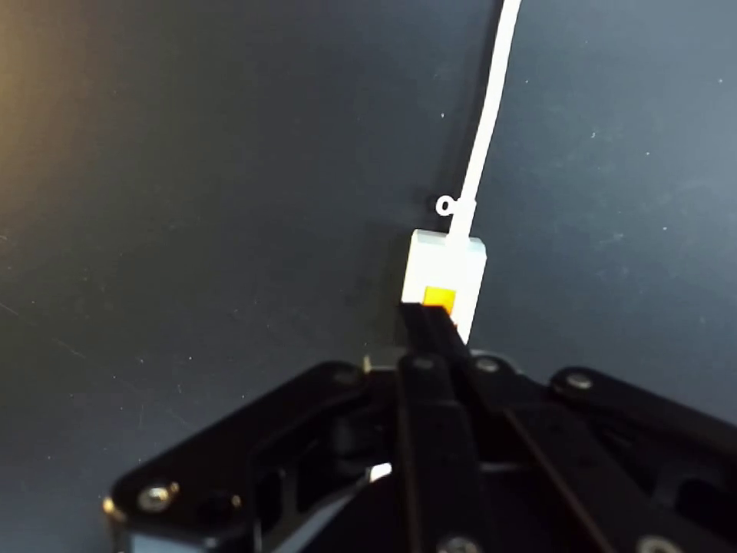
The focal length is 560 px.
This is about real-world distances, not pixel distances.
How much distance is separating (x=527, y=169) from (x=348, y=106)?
129 millimetres

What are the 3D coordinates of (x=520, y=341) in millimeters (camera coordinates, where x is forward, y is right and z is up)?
(440, 114, -49)

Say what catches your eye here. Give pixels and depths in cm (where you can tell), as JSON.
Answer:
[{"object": "orange switch", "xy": [441, 296]}, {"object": "strip", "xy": [434, 266], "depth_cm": 38.6}]

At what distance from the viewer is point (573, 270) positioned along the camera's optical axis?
41.7cm

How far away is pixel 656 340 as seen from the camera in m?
0.429

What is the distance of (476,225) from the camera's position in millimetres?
411

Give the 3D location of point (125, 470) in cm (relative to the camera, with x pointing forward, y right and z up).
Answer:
(52.5, -23.4, -18.7)

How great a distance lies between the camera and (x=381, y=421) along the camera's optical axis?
0.124 metres

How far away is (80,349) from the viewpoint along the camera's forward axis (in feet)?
1.584

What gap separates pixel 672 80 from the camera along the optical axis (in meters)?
0.370

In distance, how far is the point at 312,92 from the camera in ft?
1.280

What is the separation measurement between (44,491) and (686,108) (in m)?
0.643

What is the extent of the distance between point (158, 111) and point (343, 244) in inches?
6.62

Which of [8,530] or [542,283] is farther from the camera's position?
[8,530]

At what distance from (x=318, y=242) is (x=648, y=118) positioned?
234 mm

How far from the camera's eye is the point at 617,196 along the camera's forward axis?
0.396m

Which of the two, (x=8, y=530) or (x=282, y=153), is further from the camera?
(x=8, y=530)

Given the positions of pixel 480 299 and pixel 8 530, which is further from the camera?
pixel 8 530
